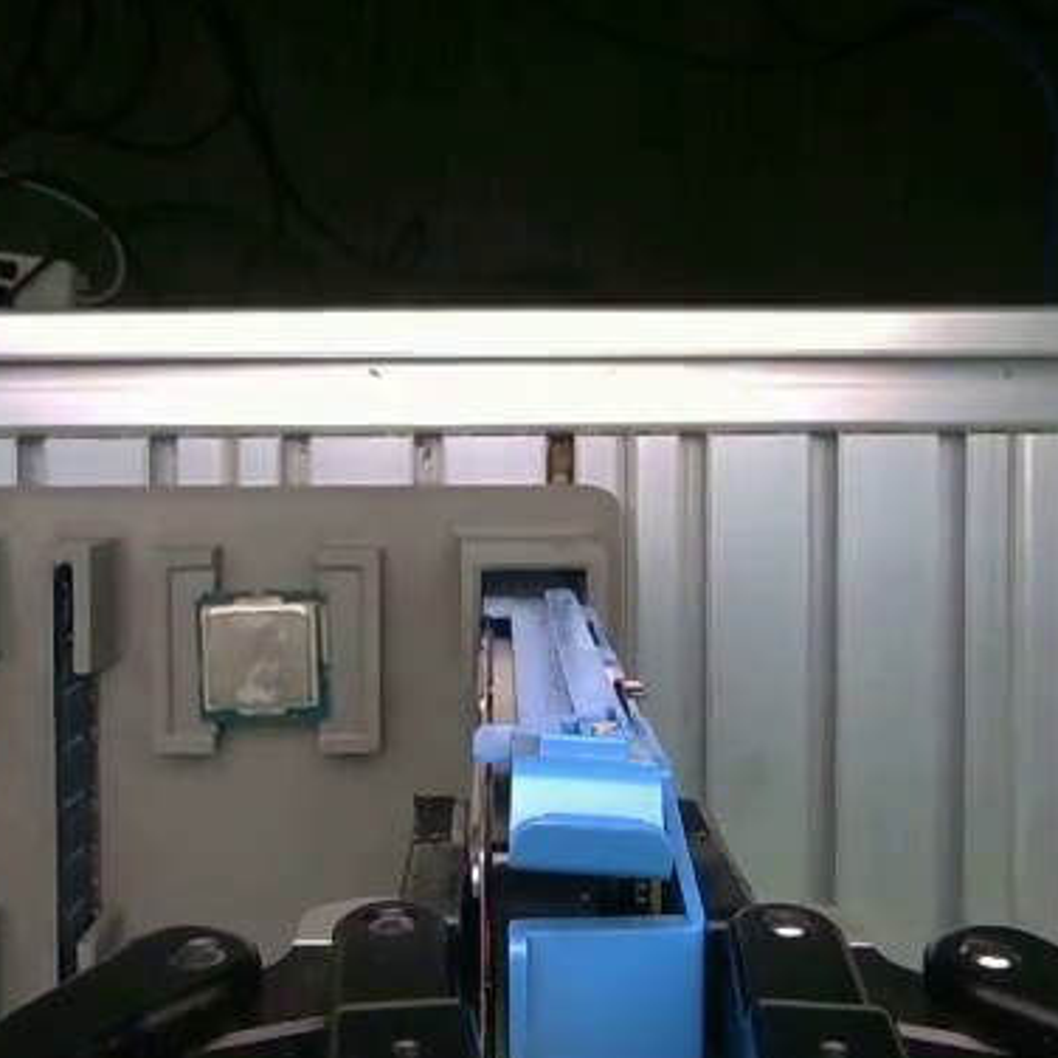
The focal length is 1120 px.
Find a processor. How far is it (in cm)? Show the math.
Location: (263, 657)
Edges: (198, 659), (321, 655)
Apparent span = sqrt((321 - 198)^2 + (659 - 655)^2) = 123 px
True span: about 3.5 cm
Depth = focal length * true span / apparent span = 1120 * 3.5 / 123 = 31.9 cm
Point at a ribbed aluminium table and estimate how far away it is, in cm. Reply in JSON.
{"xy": [1011, 657], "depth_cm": 34.1}
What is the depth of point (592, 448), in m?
0.338
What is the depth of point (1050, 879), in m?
0.342
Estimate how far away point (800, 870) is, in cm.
34.0
